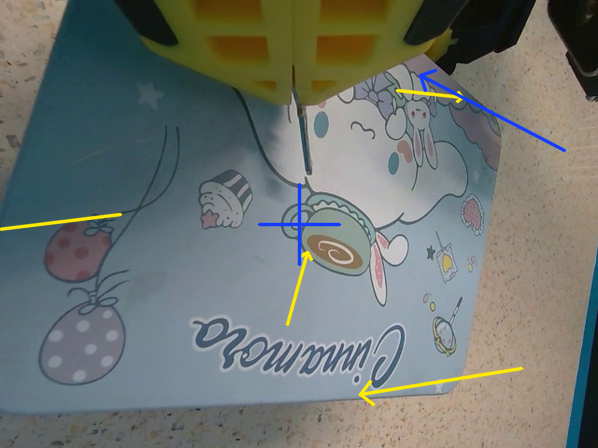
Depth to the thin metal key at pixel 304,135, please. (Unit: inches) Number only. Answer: 4.0
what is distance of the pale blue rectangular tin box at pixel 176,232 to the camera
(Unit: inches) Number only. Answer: 3.3
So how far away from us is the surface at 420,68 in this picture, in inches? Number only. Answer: 5.4
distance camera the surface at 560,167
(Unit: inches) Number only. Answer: 16.0
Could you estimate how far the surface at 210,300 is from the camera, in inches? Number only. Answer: 3.5
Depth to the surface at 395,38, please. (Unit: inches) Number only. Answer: 2.4
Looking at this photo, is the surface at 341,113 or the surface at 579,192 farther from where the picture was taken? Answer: surface at 579,192
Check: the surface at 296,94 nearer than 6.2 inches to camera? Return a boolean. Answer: true
